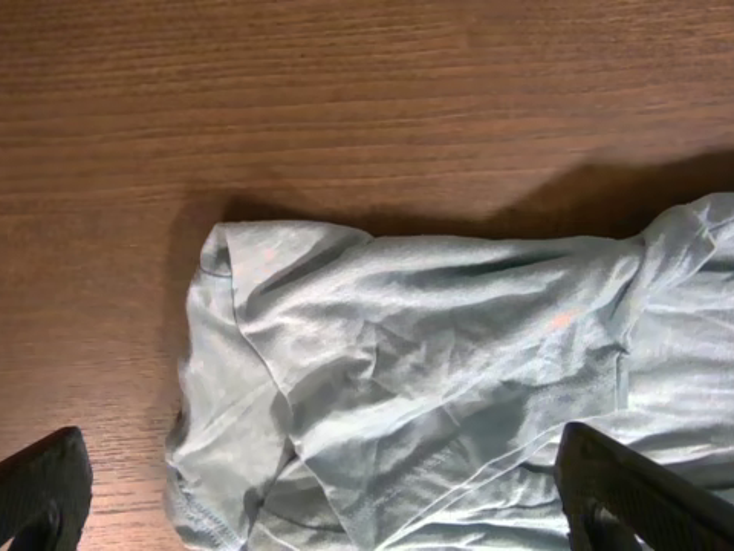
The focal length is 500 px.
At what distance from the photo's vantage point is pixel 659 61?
0.701ft

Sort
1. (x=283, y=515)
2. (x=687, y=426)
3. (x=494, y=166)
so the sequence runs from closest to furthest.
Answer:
1. (x=494, y=166)
2. (x=283, y=515)
3. (x=687, y=426)

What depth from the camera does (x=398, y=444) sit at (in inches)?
9.72

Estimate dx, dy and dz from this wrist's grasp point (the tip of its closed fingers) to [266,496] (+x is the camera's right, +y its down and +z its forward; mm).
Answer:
(-42, 78, 152)

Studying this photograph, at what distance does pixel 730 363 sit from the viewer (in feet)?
0.863

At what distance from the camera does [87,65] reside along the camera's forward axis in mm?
187

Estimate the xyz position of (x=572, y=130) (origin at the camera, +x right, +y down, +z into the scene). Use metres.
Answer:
(0.087, -0.062, 0.218)

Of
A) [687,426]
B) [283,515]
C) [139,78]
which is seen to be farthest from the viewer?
[687,426]

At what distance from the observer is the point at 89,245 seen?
0.209 m

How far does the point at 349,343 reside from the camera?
226 mm

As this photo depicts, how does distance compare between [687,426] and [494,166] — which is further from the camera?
[687,426]

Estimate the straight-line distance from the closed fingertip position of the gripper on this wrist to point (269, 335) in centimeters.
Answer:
13.0

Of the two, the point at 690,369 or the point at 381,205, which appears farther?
the point at 690,369

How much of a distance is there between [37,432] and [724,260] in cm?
34.2

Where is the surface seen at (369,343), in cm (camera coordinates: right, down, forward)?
(0.1, 3.1, 22.7)

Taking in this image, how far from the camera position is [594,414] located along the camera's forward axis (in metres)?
0.254

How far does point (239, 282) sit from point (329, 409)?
7.4 centimetres

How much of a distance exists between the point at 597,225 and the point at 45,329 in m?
0.258

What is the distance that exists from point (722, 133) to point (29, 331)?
323 millimetres

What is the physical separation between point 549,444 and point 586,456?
7.63 inches

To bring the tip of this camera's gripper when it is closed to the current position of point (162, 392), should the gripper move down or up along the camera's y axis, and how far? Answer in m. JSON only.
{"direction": "down", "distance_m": 0.023}

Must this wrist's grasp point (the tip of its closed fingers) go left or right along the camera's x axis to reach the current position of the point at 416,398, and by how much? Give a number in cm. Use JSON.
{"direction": "right", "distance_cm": 3.1}

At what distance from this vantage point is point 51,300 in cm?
21.4

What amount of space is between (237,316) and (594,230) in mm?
165

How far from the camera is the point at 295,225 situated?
8.12 inches

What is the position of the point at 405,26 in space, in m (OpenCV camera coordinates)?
(0.015, -0.098, 0.198)

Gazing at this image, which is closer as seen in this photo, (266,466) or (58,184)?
(58,184)
